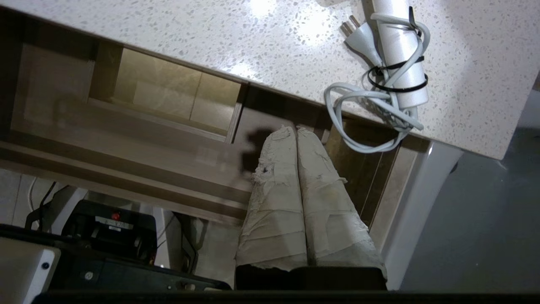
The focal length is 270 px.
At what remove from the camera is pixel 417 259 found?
62.6 cm

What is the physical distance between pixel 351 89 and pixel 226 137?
21.03 inches

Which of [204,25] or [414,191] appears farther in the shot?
[414,191]

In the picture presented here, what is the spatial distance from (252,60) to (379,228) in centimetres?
50.9

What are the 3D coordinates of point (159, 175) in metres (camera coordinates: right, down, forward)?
(-0.360, 0.072, 0.880)

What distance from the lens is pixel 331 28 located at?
0.312 metres

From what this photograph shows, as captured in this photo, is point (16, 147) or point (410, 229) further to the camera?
point (16, 147)

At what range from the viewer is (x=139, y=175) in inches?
33.06

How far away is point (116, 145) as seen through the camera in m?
0.870

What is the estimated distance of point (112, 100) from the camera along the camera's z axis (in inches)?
33.09

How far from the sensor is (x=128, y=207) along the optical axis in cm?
97.1

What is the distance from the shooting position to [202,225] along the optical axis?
3.904 ft

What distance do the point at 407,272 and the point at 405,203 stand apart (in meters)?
0.163

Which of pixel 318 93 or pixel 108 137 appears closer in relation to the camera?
pixel 318 93

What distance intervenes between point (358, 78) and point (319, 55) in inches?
2.18

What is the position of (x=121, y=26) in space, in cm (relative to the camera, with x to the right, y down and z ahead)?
(-16.1, -13.6, 29.0)

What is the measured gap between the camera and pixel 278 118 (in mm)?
894
